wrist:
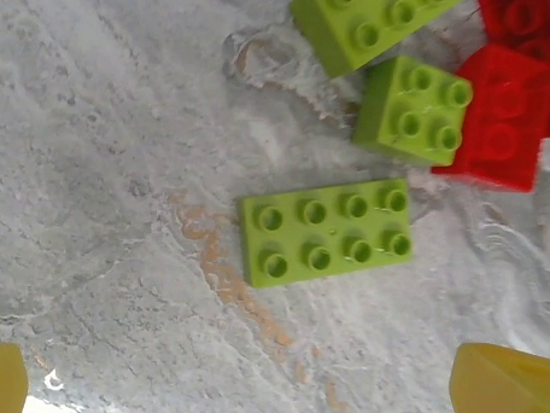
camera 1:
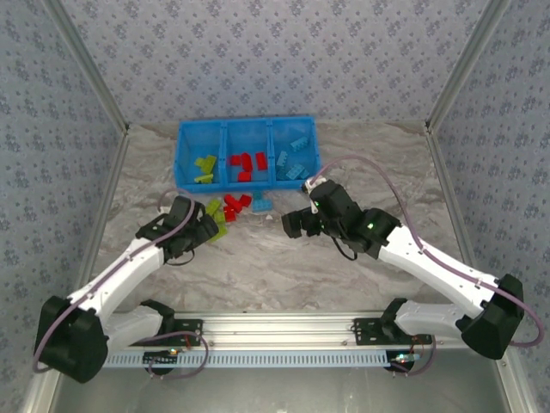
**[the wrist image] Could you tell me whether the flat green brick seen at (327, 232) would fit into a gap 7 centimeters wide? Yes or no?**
yes

